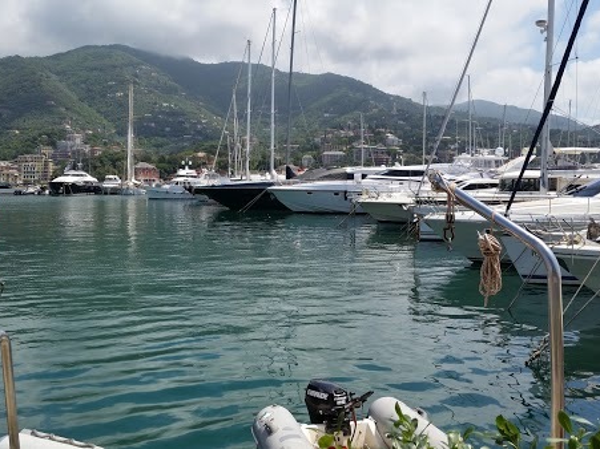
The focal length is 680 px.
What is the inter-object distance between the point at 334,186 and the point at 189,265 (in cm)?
2354

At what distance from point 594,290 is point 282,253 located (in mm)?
12960

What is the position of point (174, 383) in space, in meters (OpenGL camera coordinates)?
(-1.69, -2.14, -9.14)

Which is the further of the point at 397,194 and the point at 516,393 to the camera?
the point at 397,194

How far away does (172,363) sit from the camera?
10.1m

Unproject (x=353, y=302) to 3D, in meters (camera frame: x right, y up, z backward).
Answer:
(1.19, -1.75, -15.21)

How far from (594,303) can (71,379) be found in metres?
11.0

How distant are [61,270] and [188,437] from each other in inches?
575

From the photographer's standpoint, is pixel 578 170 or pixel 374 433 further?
pixel 578 170

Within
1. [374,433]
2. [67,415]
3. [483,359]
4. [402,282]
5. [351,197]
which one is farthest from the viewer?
[351,197]

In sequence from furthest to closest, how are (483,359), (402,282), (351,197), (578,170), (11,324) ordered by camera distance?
(351,197), (578,170), (402,282), (11,324), (483,359)

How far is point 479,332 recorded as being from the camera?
484 inches

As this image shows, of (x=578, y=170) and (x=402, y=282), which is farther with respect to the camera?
(x=578, y=170)

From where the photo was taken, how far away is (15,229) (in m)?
37.8

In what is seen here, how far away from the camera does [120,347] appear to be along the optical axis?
11.0 meters

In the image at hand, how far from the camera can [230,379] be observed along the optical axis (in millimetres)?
9360

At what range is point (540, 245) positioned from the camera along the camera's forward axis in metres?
4.55

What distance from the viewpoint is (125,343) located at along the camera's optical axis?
1131 cm

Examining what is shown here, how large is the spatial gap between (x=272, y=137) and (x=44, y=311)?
3726 centimetres

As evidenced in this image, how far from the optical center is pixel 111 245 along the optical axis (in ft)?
93.5

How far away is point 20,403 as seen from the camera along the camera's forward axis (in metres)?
8.42

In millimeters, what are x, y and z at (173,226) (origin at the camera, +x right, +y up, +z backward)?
(-7255, -115, -38914)

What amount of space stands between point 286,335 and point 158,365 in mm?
2769
